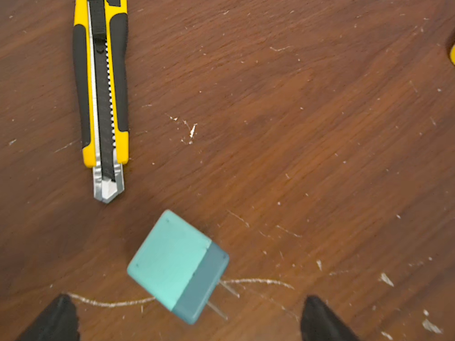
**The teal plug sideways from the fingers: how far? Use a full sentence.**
The arm's lateral step to align the jaws with the teal plug is 0.2 inches left.

